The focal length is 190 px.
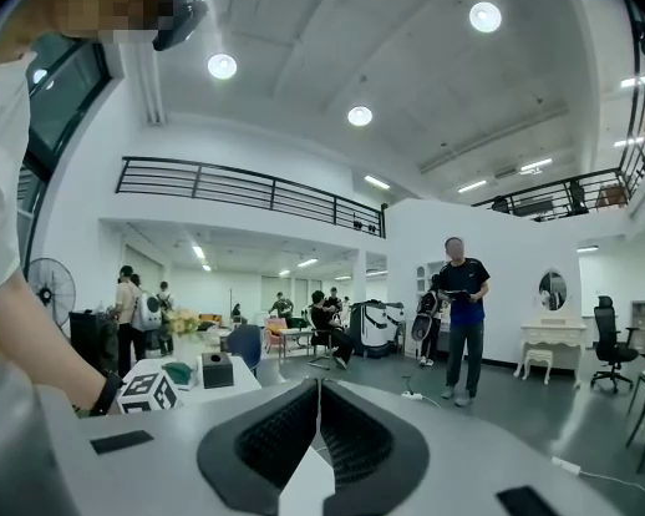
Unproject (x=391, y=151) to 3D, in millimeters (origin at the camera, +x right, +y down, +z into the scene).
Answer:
(2364, -3749, 6015)

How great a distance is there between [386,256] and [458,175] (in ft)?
17.339

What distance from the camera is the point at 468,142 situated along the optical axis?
4932mm

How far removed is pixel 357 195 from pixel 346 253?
9.067 feet

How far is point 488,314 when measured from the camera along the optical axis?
2572 millimetres

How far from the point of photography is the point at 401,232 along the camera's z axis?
180.16 inches

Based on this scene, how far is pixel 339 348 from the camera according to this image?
2.794 meters

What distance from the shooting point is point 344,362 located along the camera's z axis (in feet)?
9.247

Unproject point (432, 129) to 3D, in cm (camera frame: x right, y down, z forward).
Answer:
(331.1, -404.3, 481.6)

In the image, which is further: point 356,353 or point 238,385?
point 356,353

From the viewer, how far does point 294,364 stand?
2.922 metres

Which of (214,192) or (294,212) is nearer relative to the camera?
(214,192)

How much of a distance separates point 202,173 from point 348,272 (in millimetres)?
5727

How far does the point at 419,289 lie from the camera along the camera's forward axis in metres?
3.822

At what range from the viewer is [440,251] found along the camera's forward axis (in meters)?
3.593

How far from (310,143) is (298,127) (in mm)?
536

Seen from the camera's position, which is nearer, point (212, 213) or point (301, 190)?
point (212, 213)

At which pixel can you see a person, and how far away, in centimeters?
(463, 317), 173.5 centimeters
